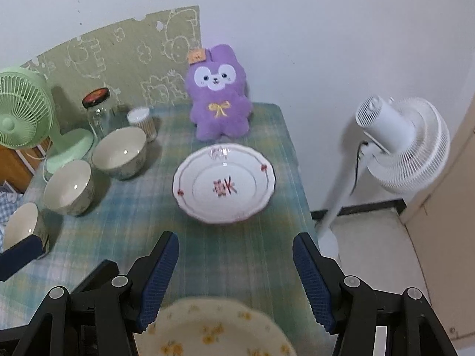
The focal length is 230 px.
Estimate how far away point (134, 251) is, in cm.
33.6
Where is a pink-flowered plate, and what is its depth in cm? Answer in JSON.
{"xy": [225, 182], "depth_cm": 41.3}
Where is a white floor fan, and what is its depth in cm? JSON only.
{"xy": [405, 152], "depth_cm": 46.1}
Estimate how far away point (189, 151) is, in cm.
48.3
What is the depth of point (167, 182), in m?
0.428
